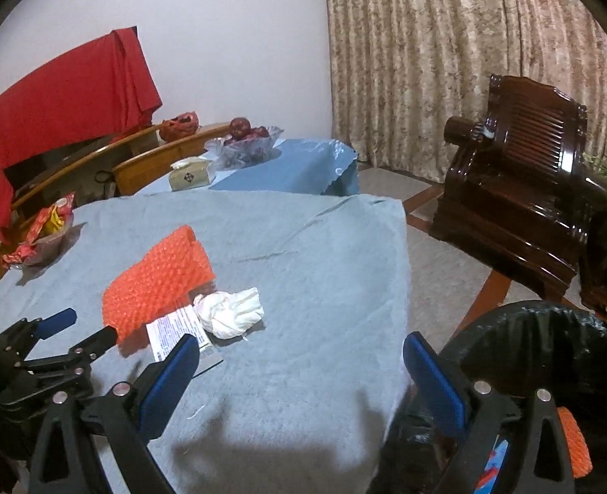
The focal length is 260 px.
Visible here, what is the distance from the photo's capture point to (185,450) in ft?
0.449

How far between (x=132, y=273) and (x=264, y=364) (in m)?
0.171

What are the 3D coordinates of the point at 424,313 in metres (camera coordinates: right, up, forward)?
(0.442, -0.237, 0.835)

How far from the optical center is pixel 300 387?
0.603 feet

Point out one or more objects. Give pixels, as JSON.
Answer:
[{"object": "net", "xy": [160, 286]}, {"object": "black-bagged bin", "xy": [549, 344]}]

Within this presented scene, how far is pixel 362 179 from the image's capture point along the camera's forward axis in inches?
77.47

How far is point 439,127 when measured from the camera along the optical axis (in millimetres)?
1640

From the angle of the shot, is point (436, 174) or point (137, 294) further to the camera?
point (436, 174)

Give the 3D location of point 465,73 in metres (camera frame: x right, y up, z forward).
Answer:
(1.158, 1.271, 1.221)

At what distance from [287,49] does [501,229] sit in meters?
2.114

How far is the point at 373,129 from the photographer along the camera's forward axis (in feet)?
6.843

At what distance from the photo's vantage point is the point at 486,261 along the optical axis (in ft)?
3.326

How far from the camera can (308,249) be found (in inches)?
13.45

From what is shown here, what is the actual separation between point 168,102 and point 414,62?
6.093 feet

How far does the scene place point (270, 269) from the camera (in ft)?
1.042

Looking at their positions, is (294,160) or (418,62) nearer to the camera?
(294,160)

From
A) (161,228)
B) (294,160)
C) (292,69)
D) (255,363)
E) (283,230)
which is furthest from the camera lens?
(292,69)

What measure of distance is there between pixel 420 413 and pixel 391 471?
0.150ft
